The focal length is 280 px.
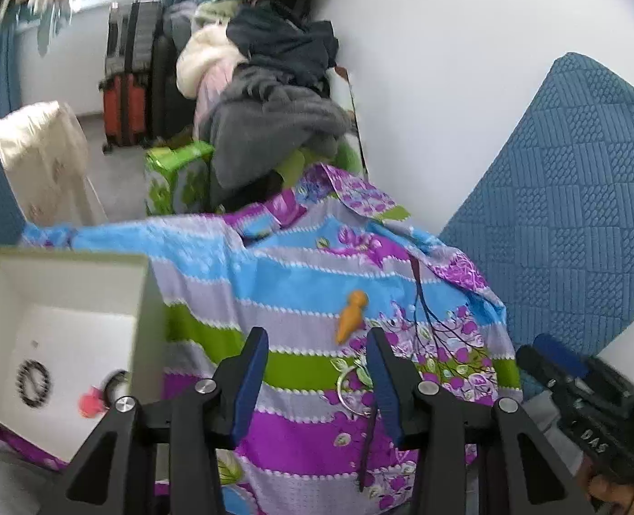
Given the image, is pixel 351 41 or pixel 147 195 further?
pixel 351 41

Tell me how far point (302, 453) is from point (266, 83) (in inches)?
27.15

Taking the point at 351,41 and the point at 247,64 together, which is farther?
the point at 351,41

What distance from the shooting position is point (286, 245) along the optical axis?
1.802ft

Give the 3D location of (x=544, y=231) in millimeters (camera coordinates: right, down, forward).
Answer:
(338, -41, 310)

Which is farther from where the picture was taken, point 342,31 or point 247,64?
point 342,31

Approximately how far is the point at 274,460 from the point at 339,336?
0.159 metres

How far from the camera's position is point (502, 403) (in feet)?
0.205

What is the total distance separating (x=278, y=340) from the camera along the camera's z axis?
0.301m

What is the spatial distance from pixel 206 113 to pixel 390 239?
0.648 m

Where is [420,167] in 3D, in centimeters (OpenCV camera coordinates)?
(25.4, -22.0, 62.4)

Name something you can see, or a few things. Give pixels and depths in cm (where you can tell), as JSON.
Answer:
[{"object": "bracelet", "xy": [33, 382]}, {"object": "cloth", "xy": [302, 282], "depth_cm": 37.3}, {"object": "box", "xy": [62, 259]}, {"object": "orange pendant", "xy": [350, 316], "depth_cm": 33.0}]

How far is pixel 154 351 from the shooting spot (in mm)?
199

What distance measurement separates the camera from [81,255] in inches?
7.29

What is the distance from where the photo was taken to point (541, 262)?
1.033ft

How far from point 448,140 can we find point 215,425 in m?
0.650

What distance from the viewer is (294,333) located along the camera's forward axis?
0.316 metres

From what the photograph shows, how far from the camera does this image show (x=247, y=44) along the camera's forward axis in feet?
2.233
